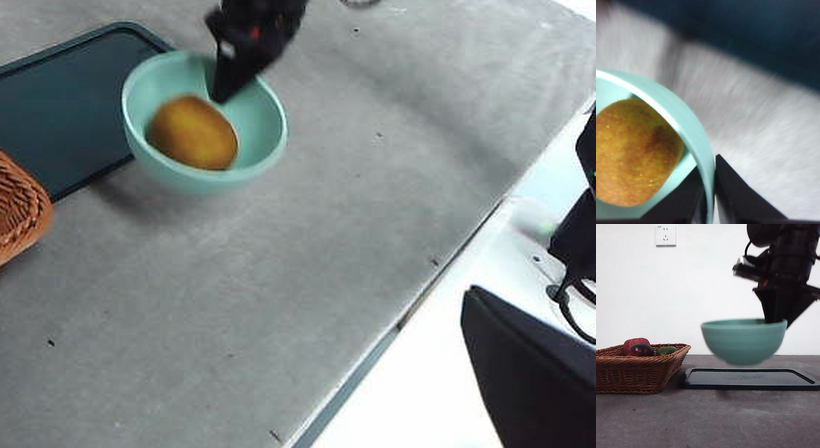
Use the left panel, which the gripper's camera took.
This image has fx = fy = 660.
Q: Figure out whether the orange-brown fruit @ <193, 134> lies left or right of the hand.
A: left
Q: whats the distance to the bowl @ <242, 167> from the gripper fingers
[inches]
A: 15.5in
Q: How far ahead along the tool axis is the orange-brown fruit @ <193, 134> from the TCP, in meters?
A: 0.382m
